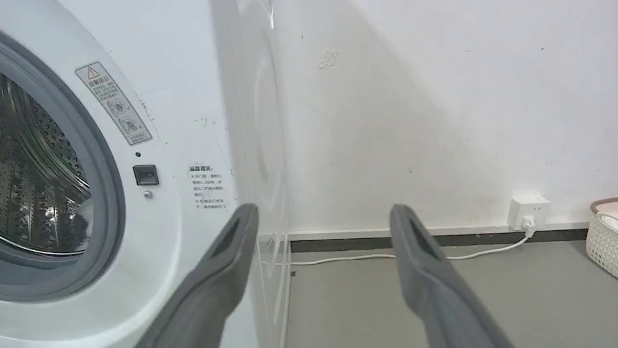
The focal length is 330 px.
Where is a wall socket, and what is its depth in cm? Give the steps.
Pixel: (530, 205)
Endpoints: (509, 213), (549, 213)
Size in pixels = 549 - 509 = 40 px
Actual size ≈ 10.8 cm
Depth = focal length * actual size / size in pixels = 330 * 10.8 / 40 = 89.1 cm
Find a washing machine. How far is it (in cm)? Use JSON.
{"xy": [87, 86], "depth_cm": 29.6}
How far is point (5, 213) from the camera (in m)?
0.60
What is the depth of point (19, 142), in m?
0.68
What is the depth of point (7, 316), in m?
0.42
